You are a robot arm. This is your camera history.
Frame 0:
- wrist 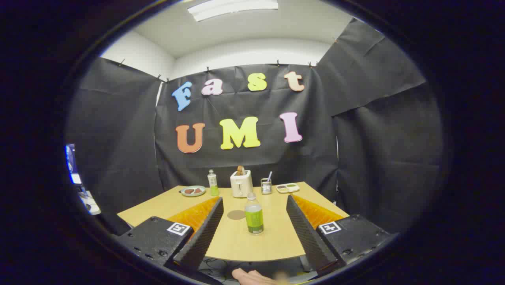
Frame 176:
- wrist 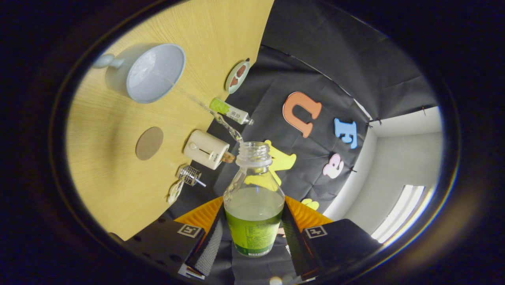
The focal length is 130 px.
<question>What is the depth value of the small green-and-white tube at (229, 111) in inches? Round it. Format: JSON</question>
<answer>{"result_in": 20}</answer>
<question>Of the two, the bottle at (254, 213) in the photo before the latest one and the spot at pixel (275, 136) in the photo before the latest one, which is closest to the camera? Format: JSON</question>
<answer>{"result": "bottle at (254, 213) in the photo before the latest one"}</answer>
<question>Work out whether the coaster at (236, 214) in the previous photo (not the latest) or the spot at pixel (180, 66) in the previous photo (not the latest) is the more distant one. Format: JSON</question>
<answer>{"result": "spot at pixel (180, 66) in the previous photo (not the latest)"}</answer>
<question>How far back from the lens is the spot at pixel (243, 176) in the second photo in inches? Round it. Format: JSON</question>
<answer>{"result_in": 4}</answer>
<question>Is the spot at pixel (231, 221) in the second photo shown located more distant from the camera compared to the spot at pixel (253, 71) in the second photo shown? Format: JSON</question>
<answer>{"result": false}</answer>
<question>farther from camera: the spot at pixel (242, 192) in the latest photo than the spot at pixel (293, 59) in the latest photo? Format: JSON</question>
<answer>{"result": false}</answer>
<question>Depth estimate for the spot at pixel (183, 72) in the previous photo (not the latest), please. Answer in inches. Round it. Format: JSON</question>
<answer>{"result_in": 45}</answer>
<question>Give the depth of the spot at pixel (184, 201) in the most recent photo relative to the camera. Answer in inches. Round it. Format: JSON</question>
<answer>{"result_in": 30}</answer>
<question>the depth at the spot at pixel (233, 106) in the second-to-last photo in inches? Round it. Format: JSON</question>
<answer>{"result_in": 43}</answer>
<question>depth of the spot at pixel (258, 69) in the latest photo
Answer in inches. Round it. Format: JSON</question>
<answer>{"result_in": 27}</answer>
